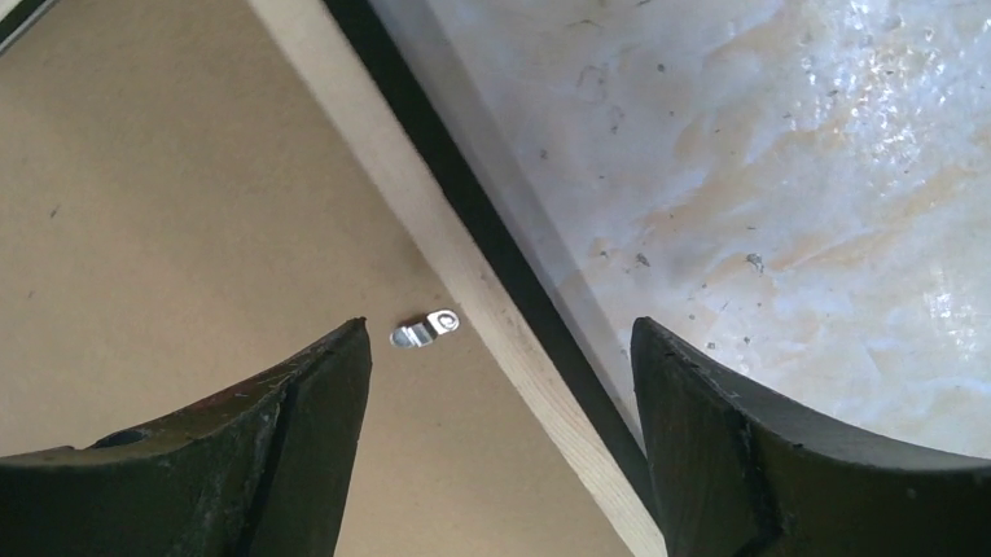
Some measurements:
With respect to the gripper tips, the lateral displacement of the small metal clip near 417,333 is 0.027 metres left.
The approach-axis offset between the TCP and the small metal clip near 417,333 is 0.013 metres.
